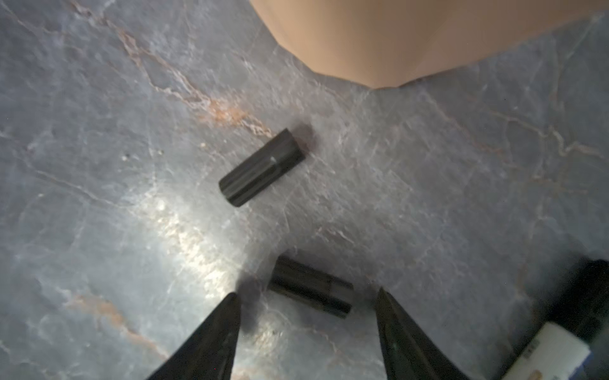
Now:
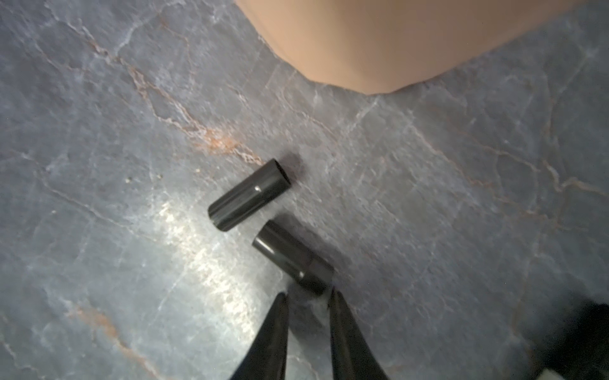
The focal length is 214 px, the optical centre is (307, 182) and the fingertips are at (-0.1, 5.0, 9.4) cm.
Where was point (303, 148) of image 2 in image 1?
[315, 119]
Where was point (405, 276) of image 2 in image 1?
[418, 244]
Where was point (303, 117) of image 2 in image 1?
[315, 85]
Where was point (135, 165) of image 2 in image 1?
[132, 141]
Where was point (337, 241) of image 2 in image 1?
[351, 213]
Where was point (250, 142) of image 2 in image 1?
[258, 112]
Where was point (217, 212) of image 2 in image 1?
[229, 186]
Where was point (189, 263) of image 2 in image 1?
[199, 243]
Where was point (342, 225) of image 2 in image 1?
[357, 196]
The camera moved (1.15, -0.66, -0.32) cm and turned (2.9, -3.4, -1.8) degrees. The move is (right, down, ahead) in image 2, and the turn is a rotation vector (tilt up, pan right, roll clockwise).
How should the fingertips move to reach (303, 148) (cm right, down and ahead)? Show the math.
In image 1: (315, 119)
Lens distortion: small
With the camera's turn undone = (315, 119) rotated by (-2.9, 3.4, 1.8) degrees = (329, 131)
Disparity in x = 329 - 303 = 26 px
Pixels from centre = 329 - 307 = 22 px
Depth = (focal length * move right - pixels from centre * move ahead) / disparity = (214 * 1.15 - 22 * (-0.32)) / 26 = (246.1 - (-7.04)) / 26 = 253.14 / 26 = 9.7 cm
Right of the camera = (x - centre x) * depth / focal length = (303 - 307) * 9.7 / 214 = -0.2 cm
Down from the camera = (y - centre y) * depth / focal length = (148 - 182) * 9.7 / 214 = -1.5 cm
Offset = (right, down, depth) - fingertips = (-0.2, -1.5, 9.7) - (-0.1, 5.0, 9.4) = (-0.1, -6.5, 0.3) cm
Would the fingertips close on that exact spot? no
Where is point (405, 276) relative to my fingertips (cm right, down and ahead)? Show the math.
In image 1: (418, 244)
Lens distortion: small
With the camera's turn undone = (418, 244) rotated by (-2.9, 3.4, 1.8) degrees = (434, 262)
Disparity in x = 434 - 405 = 29 px
Pixels from centre = 434 - 307 = 127 px
Depth = (focal length * move right - pixels from centre * move ahead) / disparity = (214 * 1.15 - 127 * (-0.32)) / 29 = (246.1 - (-40.64)) / 29 = 286.74 / 29 = 9.9 cm
Right of the camera ~ 4.5 cm
Down from the camera ~ 4.1 cm
Offset = (right, down, depth) - fingertips = (4.5, 4.1, 9.9) - (-0.1, 5.0, 9.4) = (4.6, -0.9, 0.5) cm
Would the fingertips close on that exact spot? maybe
